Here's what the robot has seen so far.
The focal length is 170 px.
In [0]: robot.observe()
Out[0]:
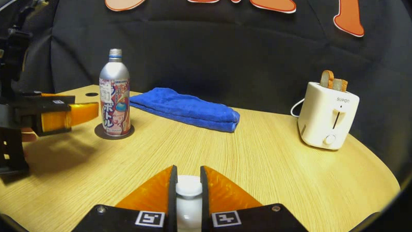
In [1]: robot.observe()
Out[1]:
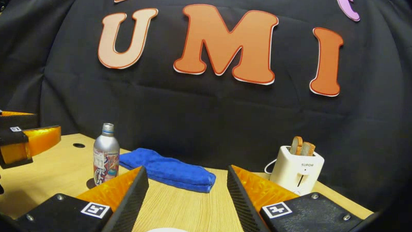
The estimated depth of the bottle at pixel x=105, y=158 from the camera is 319 millimetres.
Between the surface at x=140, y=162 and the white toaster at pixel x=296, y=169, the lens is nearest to the white toaster at pixel x=296, y=169.
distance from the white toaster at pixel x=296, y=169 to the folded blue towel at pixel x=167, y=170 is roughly 394 millimetres
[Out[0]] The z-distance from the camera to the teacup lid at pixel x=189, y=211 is 95 millimetres.
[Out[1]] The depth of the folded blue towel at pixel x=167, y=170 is 509 millimetres.
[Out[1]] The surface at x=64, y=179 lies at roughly 303 millimetres from the camera.
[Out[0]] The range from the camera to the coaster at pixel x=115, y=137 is 331 millimetres.
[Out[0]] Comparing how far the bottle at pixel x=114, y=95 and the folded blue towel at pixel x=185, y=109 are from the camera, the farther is the folded blue towel.
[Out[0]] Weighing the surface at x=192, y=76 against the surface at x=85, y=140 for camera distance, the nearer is the surface at x=85, y=140.
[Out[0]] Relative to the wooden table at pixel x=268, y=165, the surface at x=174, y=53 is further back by 219 millimetres.
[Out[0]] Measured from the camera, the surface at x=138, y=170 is 253 millimetres away.
